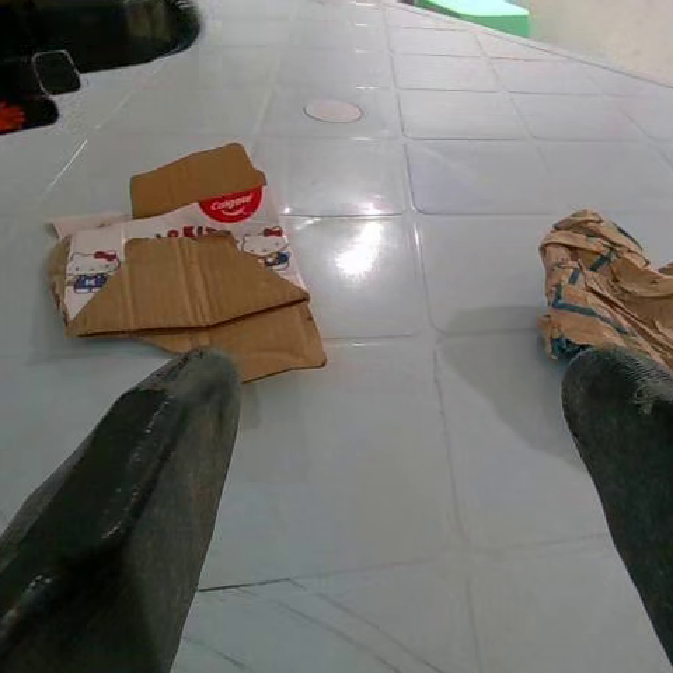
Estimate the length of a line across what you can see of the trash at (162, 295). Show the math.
Real span ≈ 10.7 cm
Edges: (68, 331), (287, 249)
Span in pixels = √((287 - 68)² + (331 - 249)²) = 234 px
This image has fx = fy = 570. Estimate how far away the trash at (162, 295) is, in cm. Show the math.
Distance = focal length · real span / span in pixels = 570 · 10.7 / 234 = 26.1 cm
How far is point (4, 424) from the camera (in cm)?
20.8
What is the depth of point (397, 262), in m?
0.31
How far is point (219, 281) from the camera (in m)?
0.27
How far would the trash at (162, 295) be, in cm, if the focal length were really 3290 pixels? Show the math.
Distance = focal length · real span / span in pixels = 3290 · 10.7 / 234 = 150.4 cm
